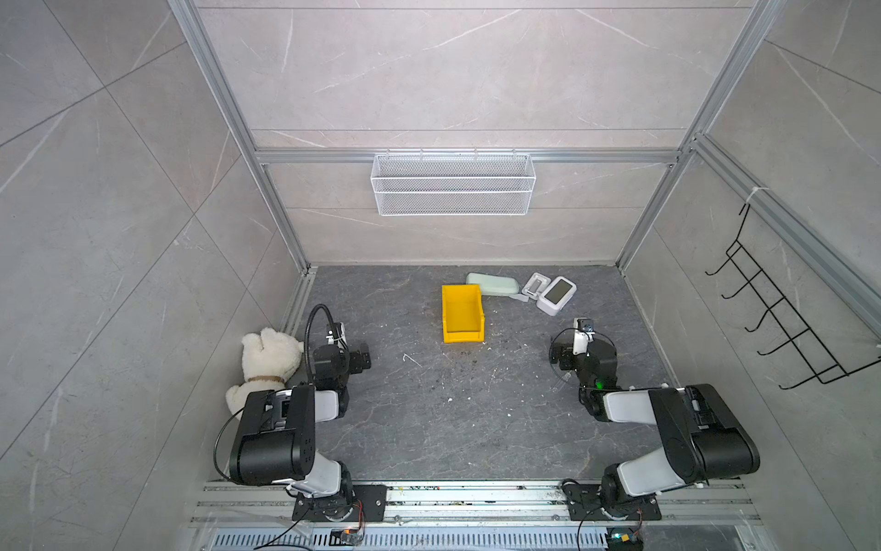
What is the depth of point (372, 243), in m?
1.19
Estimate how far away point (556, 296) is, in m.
1.09
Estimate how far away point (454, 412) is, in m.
0.89
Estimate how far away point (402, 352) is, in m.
1.00
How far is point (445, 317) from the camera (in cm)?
99.0
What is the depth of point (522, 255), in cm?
125.3
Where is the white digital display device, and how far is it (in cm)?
(560, 292), 109.4 cm
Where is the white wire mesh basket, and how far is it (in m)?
(421, 182), 0.923 m
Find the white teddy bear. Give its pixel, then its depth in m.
(270, 357), 0.883 m
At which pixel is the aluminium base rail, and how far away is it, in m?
(686, 503), 0.765 m
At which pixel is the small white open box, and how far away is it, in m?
(533, 288), 1.144 m
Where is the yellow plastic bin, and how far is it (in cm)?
(463, 316), 106.1 cm
